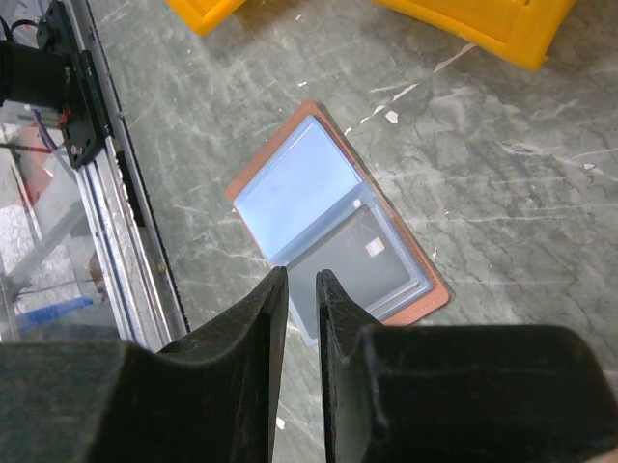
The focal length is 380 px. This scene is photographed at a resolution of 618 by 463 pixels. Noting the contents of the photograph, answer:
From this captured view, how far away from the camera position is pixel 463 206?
0.211m

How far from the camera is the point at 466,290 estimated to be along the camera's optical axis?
212 mm

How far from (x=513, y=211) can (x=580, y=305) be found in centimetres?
5.5

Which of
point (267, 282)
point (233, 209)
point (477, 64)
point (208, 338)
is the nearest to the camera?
point (208, 338)

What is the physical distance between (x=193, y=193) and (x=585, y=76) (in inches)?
11.47

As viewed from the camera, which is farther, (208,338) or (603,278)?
(603,278)

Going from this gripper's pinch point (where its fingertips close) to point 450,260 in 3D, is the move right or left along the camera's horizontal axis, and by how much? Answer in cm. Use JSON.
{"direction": "right", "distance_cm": 8.0}

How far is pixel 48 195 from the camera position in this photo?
1.749ft

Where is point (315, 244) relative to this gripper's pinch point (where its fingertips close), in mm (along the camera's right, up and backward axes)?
(2, 6, -105)

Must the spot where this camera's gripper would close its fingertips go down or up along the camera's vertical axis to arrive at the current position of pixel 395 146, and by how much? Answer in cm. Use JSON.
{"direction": "up", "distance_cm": 6.7}

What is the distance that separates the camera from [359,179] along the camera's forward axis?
23.8cm

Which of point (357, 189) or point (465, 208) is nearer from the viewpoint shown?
point (465, 208)

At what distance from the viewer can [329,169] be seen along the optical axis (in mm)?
247

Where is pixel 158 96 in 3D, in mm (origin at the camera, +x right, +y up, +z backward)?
(-151, 127, -362)

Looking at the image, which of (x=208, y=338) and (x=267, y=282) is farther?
(x=267, y=282)

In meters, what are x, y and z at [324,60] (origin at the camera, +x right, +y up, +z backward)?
(0.006, 0.114, -0.256)

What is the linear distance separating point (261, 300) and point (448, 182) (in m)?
0.148

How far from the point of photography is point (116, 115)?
41.1cm

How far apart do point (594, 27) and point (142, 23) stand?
0.376 meters

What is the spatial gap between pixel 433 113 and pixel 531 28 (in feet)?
0.232

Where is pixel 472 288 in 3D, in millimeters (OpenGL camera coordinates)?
(87, -34, -211)

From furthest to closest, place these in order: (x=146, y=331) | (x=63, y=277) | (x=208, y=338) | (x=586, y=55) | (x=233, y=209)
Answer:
1. (x=63, y=277)
2. (x=146, y=331)
3. (x=233, y=209)
4. (x=586, y=55)
5. (x=208, y=338)

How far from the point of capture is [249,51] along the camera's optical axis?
0.293 metres

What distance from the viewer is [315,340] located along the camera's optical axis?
0.254m

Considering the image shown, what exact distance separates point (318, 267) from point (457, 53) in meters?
0.152

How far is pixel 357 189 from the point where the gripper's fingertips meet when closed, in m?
0.101

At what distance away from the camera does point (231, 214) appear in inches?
12.43
